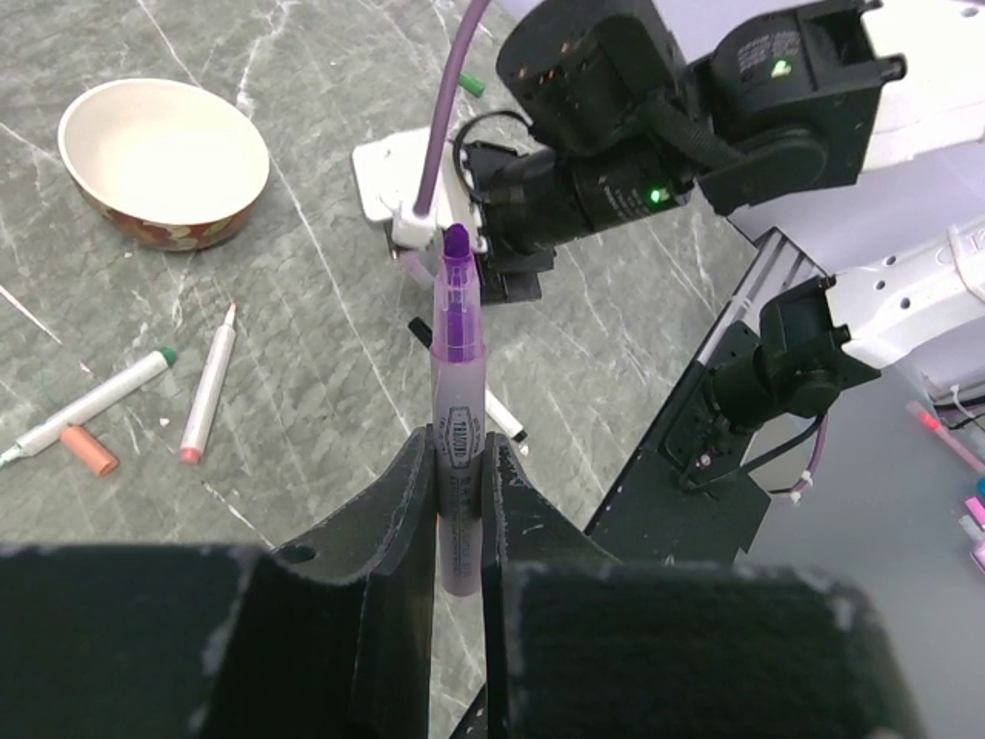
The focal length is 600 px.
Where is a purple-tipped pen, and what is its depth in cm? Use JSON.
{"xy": [457, 354], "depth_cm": 11.4}
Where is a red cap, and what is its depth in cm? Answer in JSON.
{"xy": [90, 450], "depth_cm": 33.3}
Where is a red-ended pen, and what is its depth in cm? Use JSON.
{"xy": [208, 404], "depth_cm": 37.1}
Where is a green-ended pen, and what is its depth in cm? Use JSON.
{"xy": [93, 408], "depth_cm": 34.6}
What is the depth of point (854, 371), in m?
0.436
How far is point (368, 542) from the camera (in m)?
0.080
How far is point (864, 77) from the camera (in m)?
0.251
